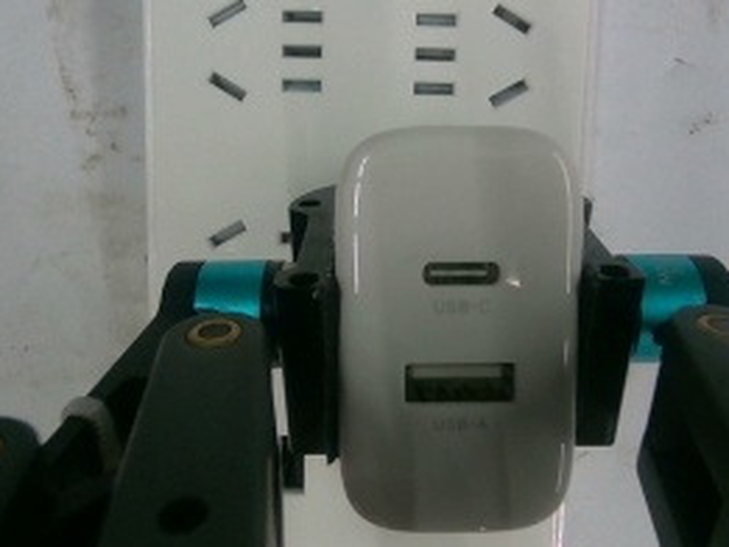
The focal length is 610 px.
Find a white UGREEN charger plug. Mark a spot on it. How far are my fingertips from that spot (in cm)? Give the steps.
Where the fingertips would meet: pixel (432, 302), depth ≈ 11.2 cm
White UGREEN charger plug: pixel (456, 196), depth ≈ 8.7 cm
Ahead = object depth − fingertip depth = 8.7 − 11.2 = -2.5 cm
Right of the fingertips ≈ 0.2 cm
Down from the fingertips ≈ -1.7 cm
Straight-line distance = √(ahead² + right² + down²) = √((-2.5)² + 0.2² + (-1.7)²) = 3.0 cm
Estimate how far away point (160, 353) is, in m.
0.073
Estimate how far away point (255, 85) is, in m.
0.116
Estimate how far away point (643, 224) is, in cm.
14.6
